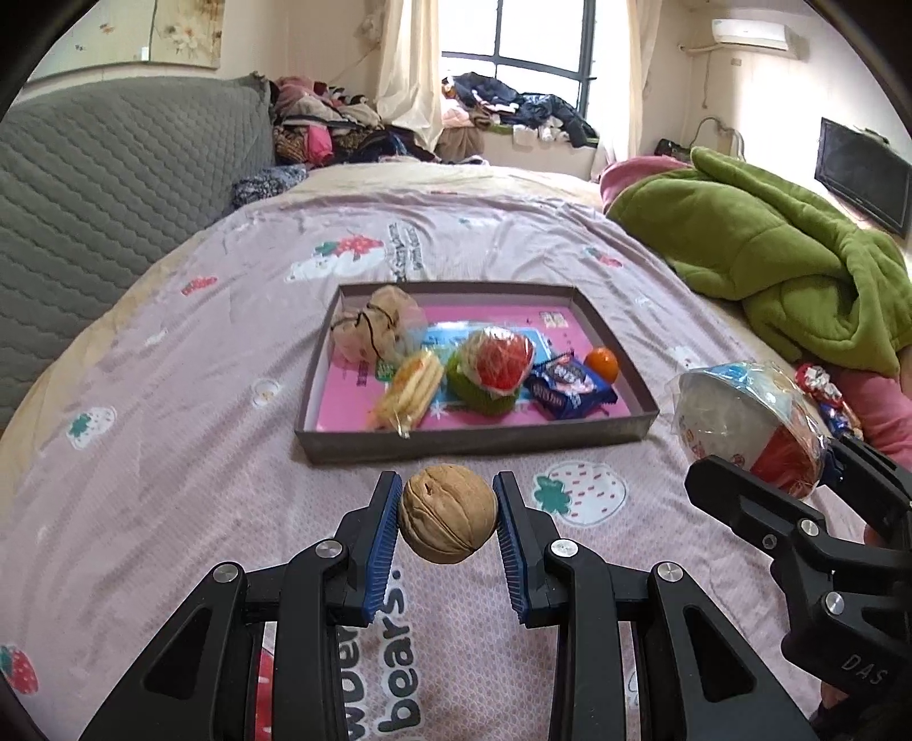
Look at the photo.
Given a 0.5 inches finger opening, is the walnut at 448,508 too wide?
1. Yes 2. No
1.

If a person carried the orange at 603,361 to the walnut at 448,508, would they be moving it farther from the camera or closer to the camera?
1. farther 2. closer
2.

which way would the orange at 603,361 have to go, left or right, to be in the middle of the frame horizontally?
1. left 2. right
1.

The orange at 603,361 stays where it is. Does the walnut at 448,508 need to move up or down in the image to get there?
1. down 2. up
2.

